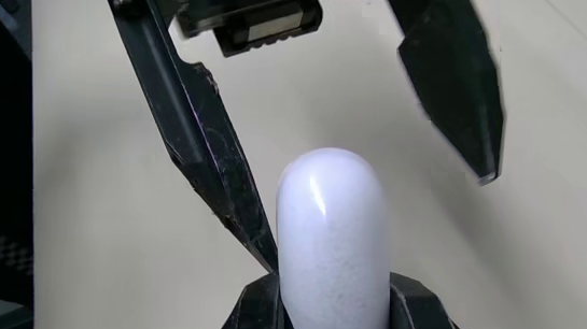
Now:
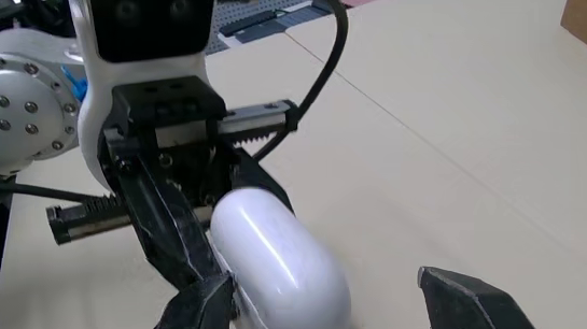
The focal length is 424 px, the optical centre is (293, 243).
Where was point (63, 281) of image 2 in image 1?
[98, 143]
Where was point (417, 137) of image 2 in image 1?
out of view
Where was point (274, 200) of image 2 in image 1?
moved
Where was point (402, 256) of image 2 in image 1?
hidden
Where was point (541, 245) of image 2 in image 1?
out of view
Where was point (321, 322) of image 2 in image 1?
moved
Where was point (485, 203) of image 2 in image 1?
out of view
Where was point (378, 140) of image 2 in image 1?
out of view
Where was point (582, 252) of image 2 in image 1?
out of view
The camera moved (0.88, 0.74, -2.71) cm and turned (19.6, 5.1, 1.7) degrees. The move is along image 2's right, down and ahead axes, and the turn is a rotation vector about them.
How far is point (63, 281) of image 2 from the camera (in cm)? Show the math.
Same point in image 1: (98, 143)
Lens distortion: small
With the camera's turn undone = (98, 143) rotated by (-19.6, -5.1, -1.7) degrees = (53, 295)
Parallax in y = 295 - 281 = 14 px
Pixels from centre = 295 - 243 = 52 px
Depth = (focal length * move down - pixels from centre * move ahead) / parallax = (424 * 0.74 - 52 * (-2.71)) / 14 = (313.76 - (-140.92)) / 14 = 454.68 / 14 = 32.5 cm
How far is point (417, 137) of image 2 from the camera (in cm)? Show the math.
Same point in image 1: out of view, so can't triangulate
Depth by eye: about 41.0 cm
